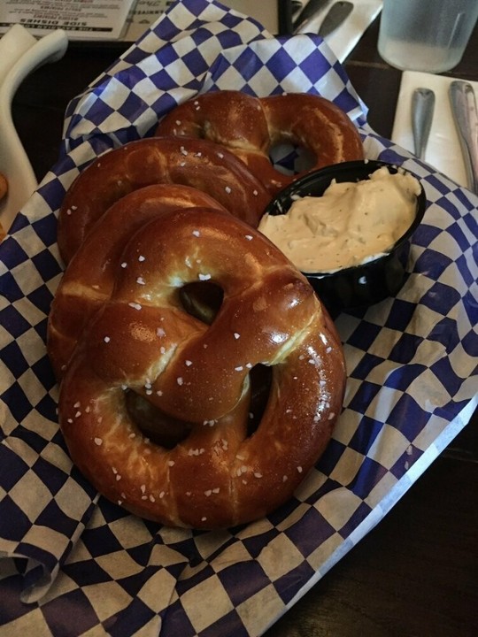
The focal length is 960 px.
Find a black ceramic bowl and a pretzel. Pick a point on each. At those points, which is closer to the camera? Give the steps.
Black ceramic bowl: at (359, 275), depth ≈ 43.7 cm
Pretzel: at (202, 377), depth ≈ 38.5 cm
Depths: 38.5 < 43.7
Closer: pretzel
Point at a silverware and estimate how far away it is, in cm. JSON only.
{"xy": [421, 118], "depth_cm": 55.0}
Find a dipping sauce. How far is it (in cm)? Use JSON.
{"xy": [346, 221], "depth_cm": 45.1}
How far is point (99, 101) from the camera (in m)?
0.532
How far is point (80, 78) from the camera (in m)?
0.624
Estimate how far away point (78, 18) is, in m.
0.655
